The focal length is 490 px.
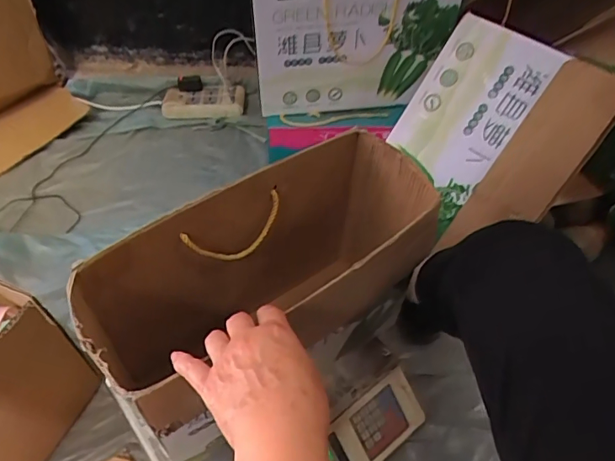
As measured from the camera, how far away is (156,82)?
4.213 ft

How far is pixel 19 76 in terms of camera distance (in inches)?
43.83

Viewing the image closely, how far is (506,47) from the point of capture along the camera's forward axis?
759mm

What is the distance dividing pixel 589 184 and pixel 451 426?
482 millimetres

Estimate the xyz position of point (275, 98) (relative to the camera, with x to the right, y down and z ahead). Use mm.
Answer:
(-62, -252, 927)

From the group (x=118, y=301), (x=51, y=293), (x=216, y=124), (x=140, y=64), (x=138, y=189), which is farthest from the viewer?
(x=140, y=64)

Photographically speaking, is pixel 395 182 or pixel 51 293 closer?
pixel 395 182

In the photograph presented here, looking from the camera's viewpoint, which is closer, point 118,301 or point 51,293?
point 118,301

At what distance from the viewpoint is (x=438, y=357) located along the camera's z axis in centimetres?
79.6

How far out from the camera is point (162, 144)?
42.48 inches

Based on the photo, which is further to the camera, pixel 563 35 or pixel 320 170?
pixel 563 35

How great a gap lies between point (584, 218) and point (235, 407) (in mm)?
837

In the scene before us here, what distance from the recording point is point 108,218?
97.6 cm

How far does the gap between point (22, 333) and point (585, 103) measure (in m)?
0.787

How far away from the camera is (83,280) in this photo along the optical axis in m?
0.440

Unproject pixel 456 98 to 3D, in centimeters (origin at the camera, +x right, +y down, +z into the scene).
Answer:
(22.7, -20.3, 76.7)

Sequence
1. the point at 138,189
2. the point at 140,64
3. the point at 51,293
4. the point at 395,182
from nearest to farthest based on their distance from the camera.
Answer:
the point at 395,182
the point at 51,293
the point at 138,189
the point at 140,64

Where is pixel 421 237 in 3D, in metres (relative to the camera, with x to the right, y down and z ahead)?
(0.118, 0.007, 0.515)

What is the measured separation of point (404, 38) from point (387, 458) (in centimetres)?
68.4

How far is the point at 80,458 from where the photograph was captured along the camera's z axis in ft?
2.212

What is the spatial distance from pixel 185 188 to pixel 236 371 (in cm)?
77.2

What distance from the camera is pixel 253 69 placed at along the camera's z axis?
1.244 meters

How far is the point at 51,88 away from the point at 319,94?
70.7 centimetres
